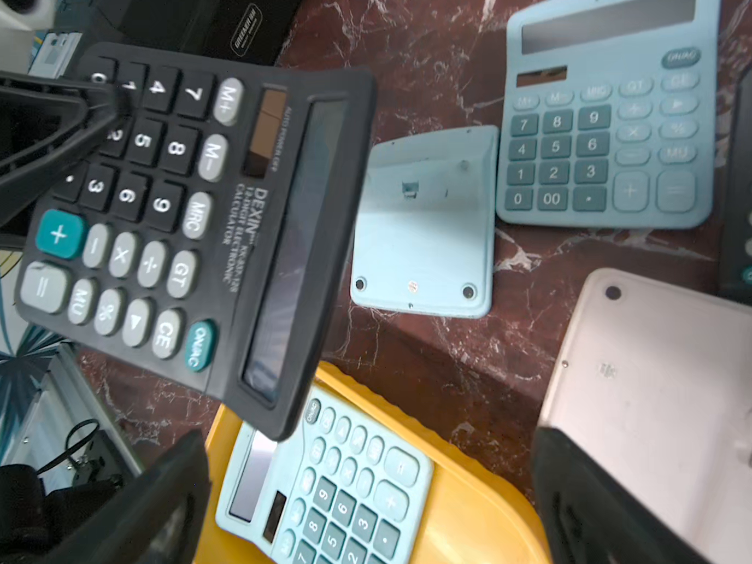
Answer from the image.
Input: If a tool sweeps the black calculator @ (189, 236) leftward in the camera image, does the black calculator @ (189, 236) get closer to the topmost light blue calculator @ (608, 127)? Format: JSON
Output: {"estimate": "no"}
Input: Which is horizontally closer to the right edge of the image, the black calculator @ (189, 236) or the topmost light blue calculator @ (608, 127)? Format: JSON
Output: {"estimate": "the topmost light blue calculator"}
